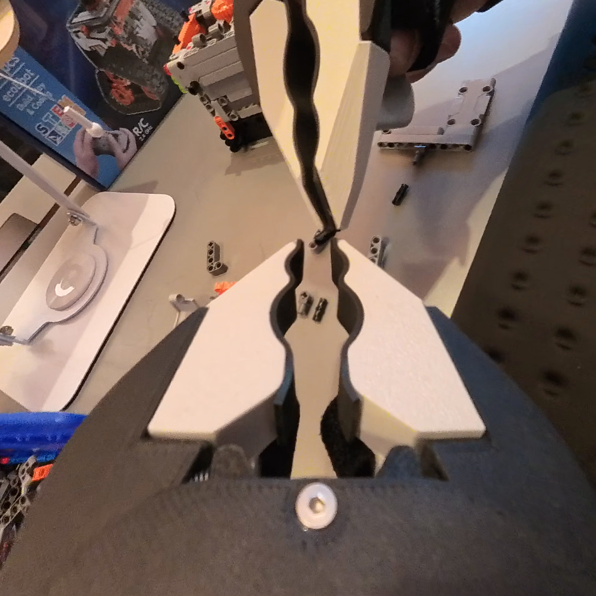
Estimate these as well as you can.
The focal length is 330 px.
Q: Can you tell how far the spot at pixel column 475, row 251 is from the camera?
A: approximately 0.192 metres
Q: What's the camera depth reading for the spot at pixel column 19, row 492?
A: approximately 0.264 metres
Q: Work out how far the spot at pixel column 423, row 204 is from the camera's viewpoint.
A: approximately 0.218 metres
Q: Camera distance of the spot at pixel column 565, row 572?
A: approximately 0.043 metres
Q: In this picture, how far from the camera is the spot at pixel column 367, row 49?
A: approximately 0.102 metres
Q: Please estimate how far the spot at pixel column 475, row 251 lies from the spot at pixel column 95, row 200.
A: approximately 0.420 metres
